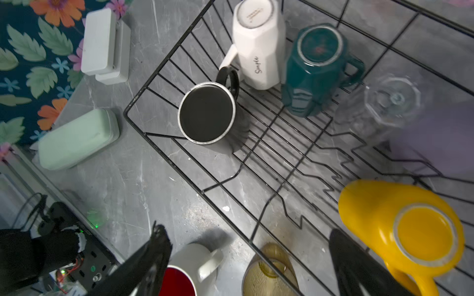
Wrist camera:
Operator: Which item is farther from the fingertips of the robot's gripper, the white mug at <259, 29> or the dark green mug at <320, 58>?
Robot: The white mug
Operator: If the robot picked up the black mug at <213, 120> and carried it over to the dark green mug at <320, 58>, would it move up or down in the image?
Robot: Up
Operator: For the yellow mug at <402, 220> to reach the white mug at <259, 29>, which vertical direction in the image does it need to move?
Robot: Up
